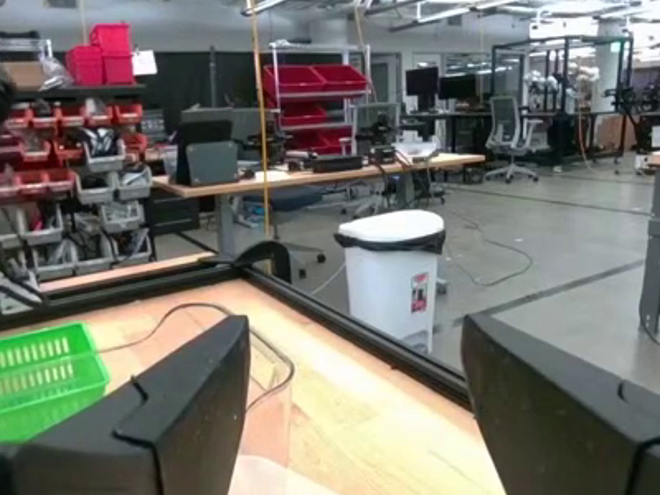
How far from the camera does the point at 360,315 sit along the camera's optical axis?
219.7cm

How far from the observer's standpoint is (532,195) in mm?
5286

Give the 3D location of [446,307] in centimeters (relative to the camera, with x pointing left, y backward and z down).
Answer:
(-59.8, -281.4, 31.3)

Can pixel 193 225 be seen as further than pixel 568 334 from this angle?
Yes

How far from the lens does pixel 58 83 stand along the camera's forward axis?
2039 mm

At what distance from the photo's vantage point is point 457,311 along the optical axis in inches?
108.66

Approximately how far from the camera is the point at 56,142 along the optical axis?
2.065 meters

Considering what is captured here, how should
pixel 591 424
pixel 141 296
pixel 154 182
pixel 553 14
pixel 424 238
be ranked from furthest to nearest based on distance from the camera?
1. pixel 553 14
2. pixel 154 182
3. pixel 424 238
4. pixel 141 296
5. pixel 591 424

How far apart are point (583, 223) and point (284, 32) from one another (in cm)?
336.6

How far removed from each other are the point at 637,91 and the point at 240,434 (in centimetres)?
618.3

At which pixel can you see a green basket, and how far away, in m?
[20, 377], 0.496 m

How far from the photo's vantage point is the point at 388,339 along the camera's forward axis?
0.562 metres

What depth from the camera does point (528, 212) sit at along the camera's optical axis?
4.712 metres

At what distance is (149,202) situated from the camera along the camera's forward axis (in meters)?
2.401

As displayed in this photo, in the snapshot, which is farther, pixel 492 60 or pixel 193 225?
pixel 492 60

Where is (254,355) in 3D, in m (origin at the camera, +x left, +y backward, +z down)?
(0.081, -0.567, 0.115)

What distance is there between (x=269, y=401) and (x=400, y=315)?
1.720m

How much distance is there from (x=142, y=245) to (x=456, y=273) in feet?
6.187
